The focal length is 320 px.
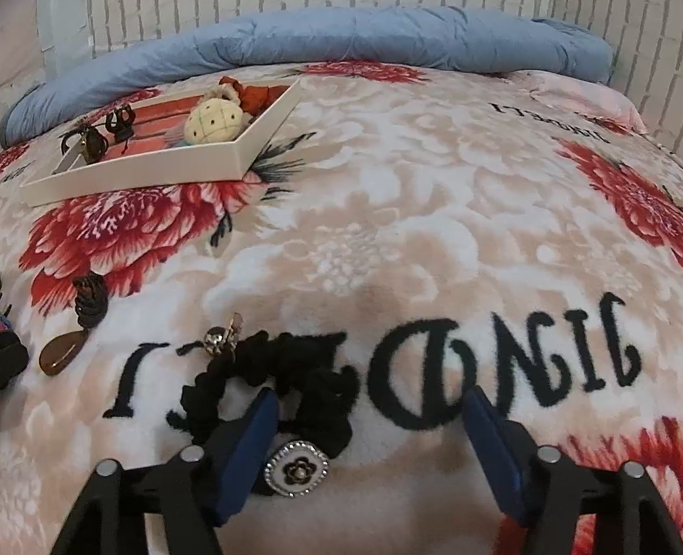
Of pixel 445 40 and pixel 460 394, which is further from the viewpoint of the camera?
pixel 445 40

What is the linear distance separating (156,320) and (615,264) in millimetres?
304

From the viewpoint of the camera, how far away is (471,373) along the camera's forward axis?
123mm

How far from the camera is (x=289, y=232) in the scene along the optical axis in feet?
0.642

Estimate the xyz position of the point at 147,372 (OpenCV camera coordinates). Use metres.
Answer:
(-0.092, 0.042, 0.126)

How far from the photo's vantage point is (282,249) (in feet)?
0.608

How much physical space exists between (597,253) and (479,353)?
0.489ft

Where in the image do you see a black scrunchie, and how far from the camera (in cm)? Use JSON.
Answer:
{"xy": [285, 380], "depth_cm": 12.0}

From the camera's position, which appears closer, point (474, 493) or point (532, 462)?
point (532, 462)

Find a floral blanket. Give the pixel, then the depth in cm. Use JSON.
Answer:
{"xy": [421, 213], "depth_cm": 20.2}

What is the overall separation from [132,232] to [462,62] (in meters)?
0.798

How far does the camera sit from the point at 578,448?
0.092m

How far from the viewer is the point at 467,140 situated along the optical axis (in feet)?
0.970

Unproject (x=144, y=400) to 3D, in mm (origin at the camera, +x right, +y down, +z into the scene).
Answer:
(-89, 52, 116)

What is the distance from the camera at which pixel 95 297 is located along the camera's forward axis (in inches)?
5.68

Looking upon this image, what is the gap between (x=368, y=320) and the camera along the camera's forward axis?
0.477 feet

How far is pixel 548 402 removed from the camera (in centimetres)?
11.0

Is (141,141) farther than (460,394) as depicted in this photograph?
Yes

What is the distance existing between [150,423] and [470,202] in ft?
0.759
